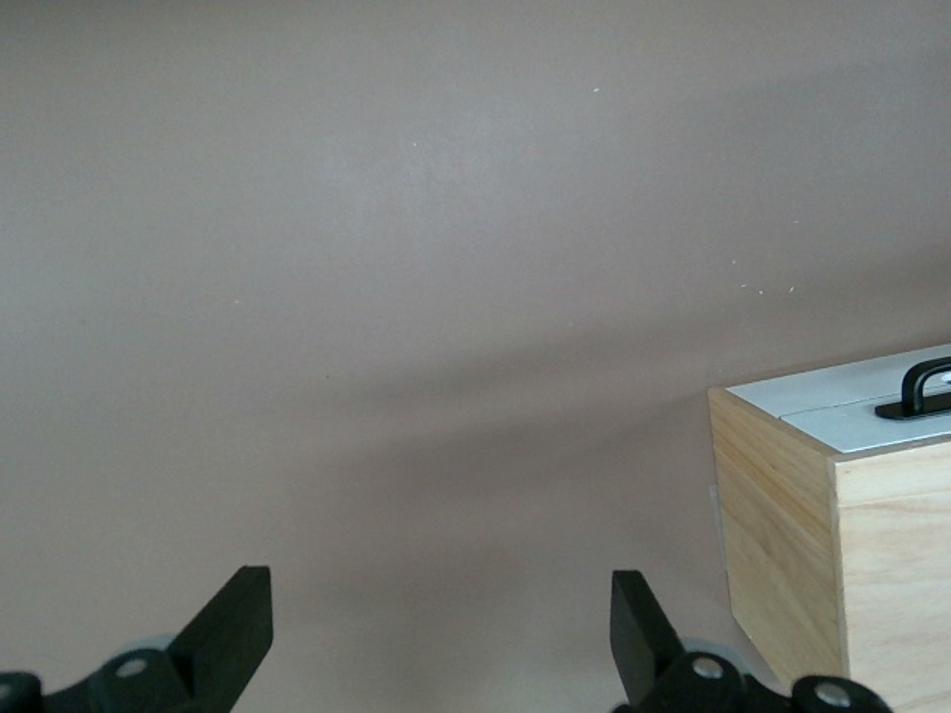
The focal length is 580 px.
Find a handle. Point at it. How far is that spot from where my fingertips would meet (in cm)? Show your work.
Where the fingertips would meet: pixel (443, 580), depth ≈ 16.4 cm
Handle: pixel (913, 407), depth ≈ 40.9 cm
Ahead = object depth - fingertip depth = 40.9 - 16.4 = 24.5 cm
Right of the fingertips ≈ 32.1 cm
Down from the fingertips ≈ -3.0 cm
Straight-line distance = sqrt(ahead^2 + right^2 + down^2) = sqrt(24.5^2 + 32.1^2 + (-3.0)^2) = 40.5 cm
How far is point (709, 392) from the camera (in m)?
0.565
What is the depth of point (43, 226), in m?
0.526
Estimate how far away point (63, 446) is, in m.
0.569
